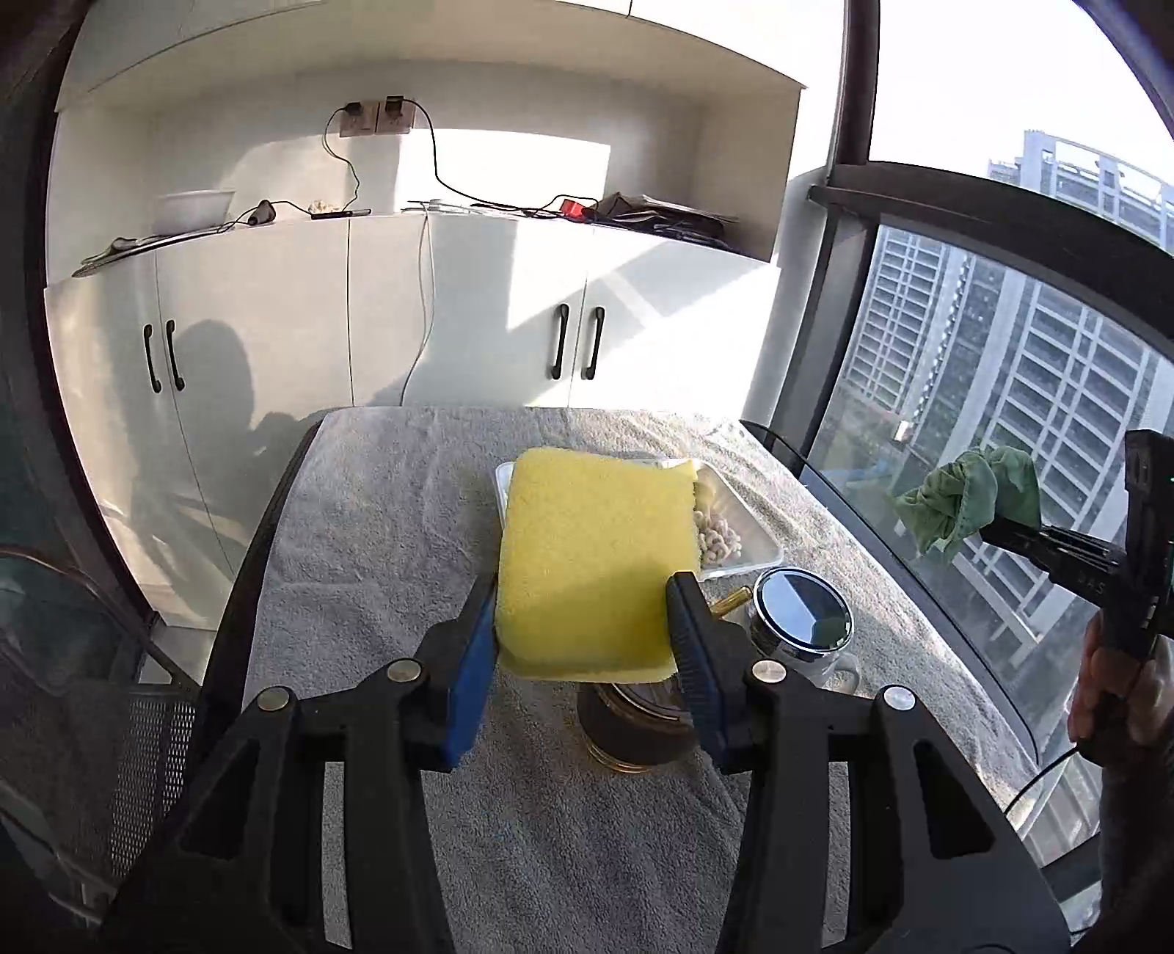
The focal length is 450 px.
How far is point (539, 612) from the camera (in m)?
0.108
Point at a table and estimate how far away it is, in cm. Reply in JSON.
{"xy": [381, 515], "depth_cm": 43.8}
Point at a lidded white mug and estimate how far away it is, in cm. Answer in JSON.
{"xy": [805, 624], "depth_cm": 23.7}
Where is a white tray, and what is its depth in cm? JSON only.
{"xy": [748, 533], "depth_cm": 47.8}
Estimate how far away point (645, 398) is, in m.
0.843
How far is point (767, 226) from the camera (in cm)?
75.6
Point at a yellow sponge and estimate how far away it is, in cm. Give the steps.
Location: (593, 558)
Edge pixels: (499, 560), (673, 574)
Apparent size = √((673 − 499)² + (574 − 560)²) = 175 px
Physical size ≈ 4.8 cm
Depth = focal length × physical size ÷ apparent size = 450 × 4.8 ÷ 175 = 12.3 cm
